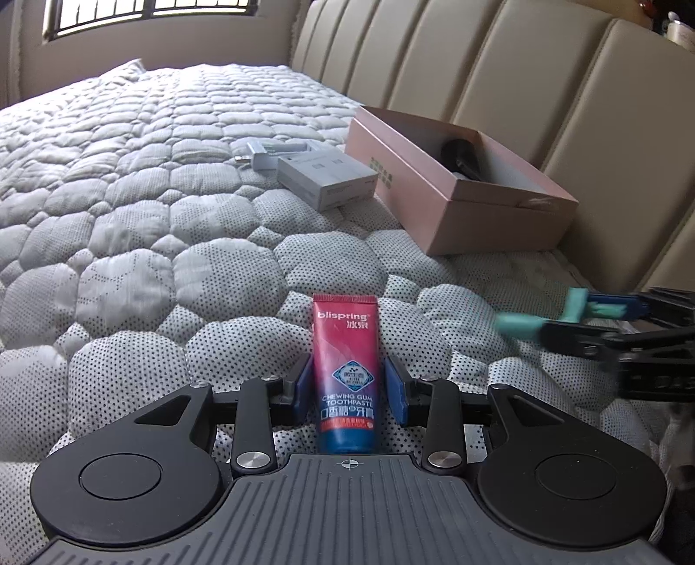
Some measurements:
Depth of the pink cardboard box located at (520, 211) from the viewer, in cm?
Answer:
25.2 cm
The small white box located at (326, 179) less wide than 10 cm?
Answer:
yes
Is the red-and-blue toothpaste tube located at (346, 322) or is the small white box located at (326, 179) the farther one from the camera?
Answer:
the small white box
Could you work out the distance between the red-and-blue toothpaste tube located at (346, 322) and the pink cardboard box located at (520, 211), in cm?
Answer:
20.0 cm
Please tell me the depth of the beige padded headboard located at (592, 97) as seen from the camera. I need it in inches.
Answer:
9.9 in
